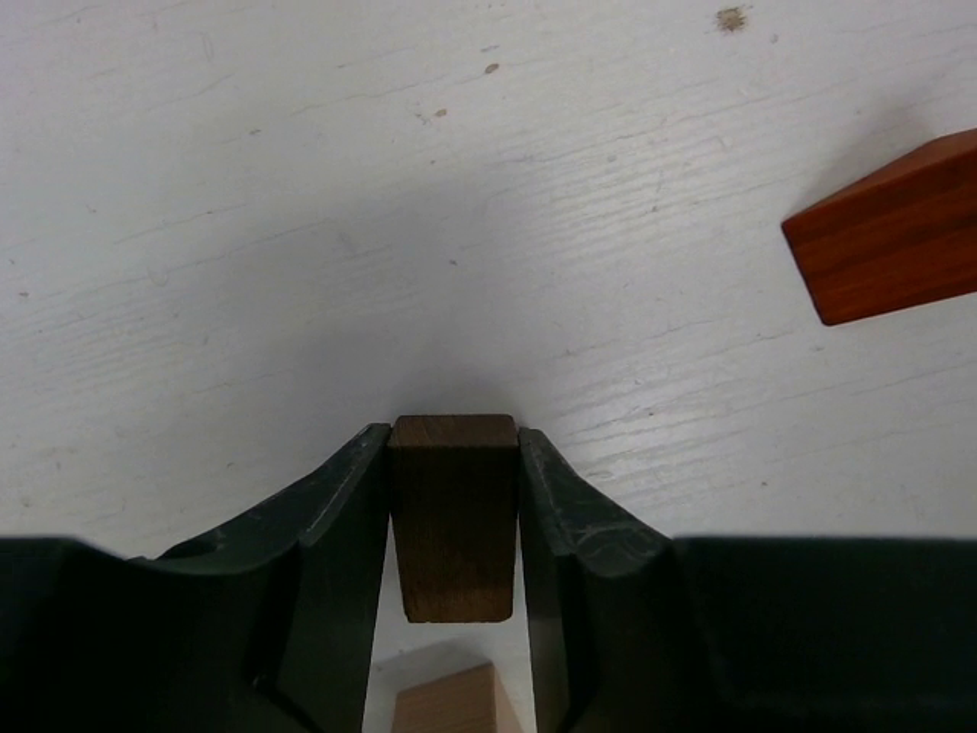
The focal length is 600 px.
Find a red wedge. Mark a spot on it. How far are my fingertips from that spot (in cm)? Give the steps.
Where the fingertips would meet: at (455, 439), depth ≈ 14.9 cm
Red wedge: at (893, 229), depth ≈ 13.0 cm
Ahead = object depth − fingertip depth = 13.0 − 14.9 = -1.9 cm
Right of the fingertips ≈ 9.7 cm
Down from the fingertips ≈ -4.8 cm
Total distance = √(ahead² + right² + down²) = √((-1.9)² + 9.7² + (-4.8)²) = 11.0 cm
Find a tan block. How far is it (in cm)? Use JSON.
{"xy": [443, 703], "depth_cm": 15.8}
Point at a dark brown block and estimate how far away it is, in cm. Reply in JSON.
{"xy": [452, 512], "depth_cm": 14.0}
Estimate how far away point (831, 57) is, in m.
0.138
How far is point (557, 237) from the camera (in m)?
0.146
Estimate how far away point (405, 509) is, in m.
0.139
